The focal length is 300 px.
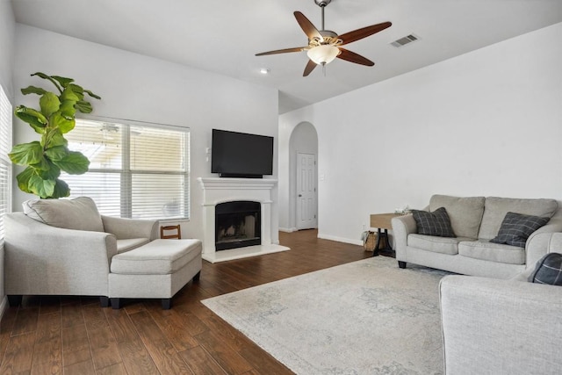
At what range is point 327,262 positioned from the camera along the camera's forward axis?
4328 millimetres

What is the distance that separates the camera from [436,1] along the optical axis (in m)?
2.97

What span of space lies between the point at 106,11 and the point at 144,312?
3081 millimetres

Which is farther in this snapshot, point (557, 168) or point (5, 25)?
point (557, 168)

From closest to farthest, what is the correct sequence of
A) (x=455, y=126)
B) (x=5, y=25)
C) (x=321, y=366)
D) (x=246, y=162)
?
(x=321, y=366)
(x=5, y=25)
(x=455, y=126)
(x=246, y=162)

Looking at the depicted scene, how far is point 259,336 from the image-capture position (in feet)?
7.02

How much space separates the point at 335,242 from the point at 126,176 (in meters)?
3.83

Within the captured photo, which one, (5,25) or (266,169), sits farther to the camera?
(266,169)

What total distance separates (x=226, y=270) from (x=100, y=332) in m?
1.81

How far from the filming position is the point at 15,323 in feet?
7.69

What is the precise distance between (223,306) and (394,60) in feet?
13.2

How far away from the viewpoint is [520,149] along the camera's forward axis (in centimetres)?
374

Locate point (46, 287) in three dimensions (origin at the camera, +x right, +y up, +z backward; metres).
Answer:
(-2.09, -0.90, -2.67)

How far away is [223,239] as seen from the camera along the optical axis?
512 centimetres

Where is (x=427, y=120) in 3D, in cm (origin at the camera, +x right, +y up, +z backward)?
(228, 104, -467)

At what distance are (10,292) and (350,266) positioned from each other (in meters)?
3.61

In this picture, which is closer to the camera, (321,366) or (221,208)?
(321,366)

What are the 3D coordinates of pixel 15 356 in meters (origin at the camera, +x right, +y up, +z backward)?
(-1.68, -1.07, -1.89)

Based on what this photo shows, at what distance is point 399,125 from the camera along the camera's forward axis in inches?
198

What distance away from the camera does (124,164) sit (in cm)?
412

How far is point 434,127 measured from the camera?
4586mm

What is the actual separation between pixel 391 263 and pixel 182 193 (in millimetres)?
3245

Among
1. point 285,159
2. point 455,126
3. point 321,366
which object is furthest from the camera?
point 285,159
